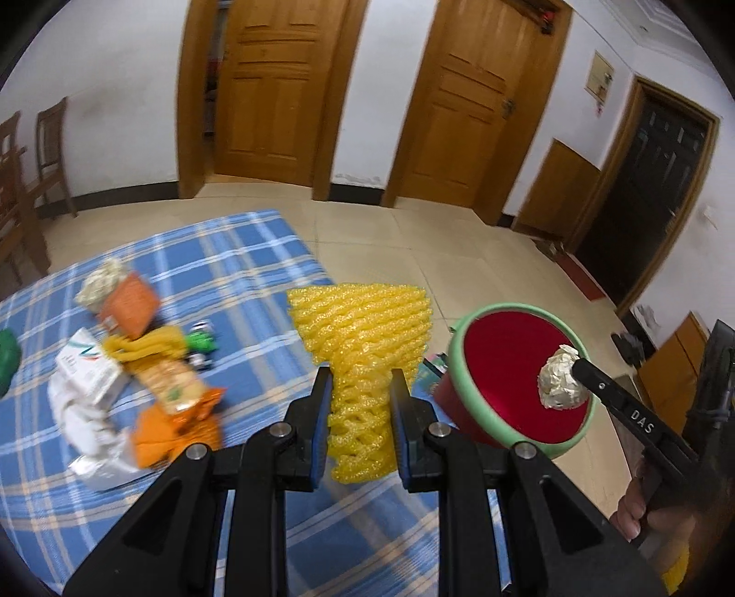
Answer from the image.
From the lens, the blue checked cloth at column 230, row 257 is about 32.0 centimeters away.
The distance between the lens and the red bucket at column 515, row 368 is 46.4 centimeters.
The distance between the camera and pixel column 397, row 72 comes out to 116.5 centimeters.
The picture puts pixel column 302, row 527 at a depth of 14.4 centimeters.
